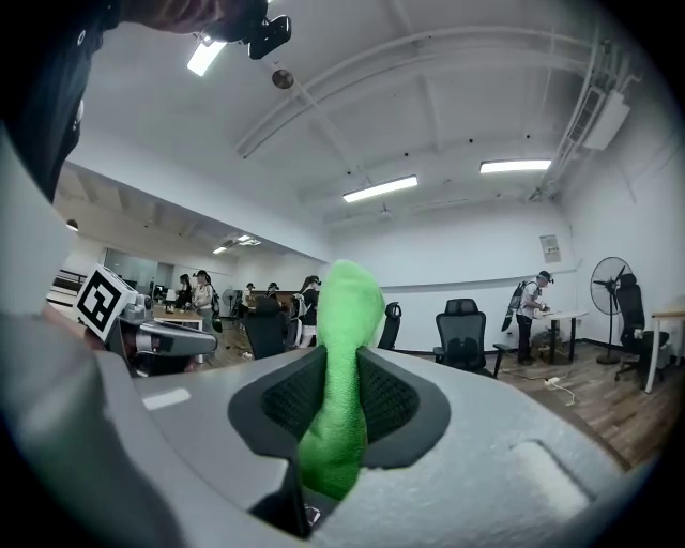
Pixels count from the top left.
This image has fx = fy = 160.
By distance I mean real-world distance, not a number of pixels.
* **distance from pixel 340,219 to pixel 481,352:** 12 ft.
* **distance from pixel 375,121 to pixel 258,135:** 5 ft.
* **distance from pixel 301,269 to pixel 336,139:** 11 ft.
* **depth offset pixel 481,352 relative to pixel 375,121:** -2 ft.
